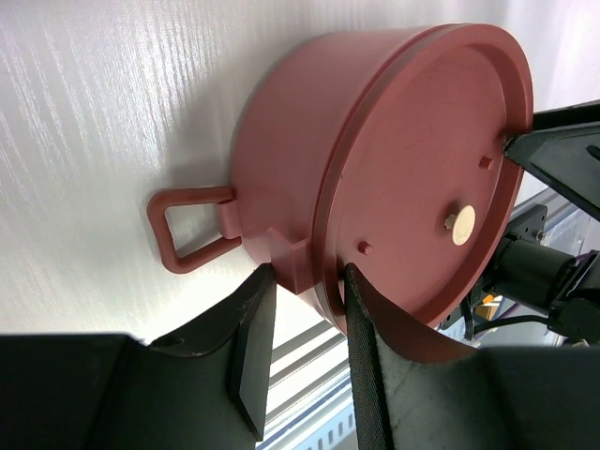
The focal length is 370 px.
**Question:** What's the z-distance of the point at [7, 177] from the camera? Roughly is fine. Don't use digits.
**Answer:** Twelve centimetres.

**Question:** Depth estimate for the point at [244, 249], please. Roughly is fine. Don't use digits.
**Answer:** Nineteen centimetres.

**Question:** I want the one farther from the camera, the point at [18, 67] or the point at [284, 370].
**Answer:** The point at [284, 370].

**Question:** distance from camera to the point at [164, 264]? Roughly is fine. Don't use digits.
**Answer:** Sixteen centimetres.

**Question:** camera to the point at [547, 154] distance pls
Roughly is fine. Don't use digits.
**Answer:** Eighteen centimetres.

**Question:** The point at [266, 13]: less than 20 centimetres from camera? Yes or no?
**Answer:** Yes.

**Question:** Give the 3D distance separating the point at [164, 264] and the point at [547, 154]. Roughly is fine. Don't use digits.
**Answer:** Nineteen centimetres.

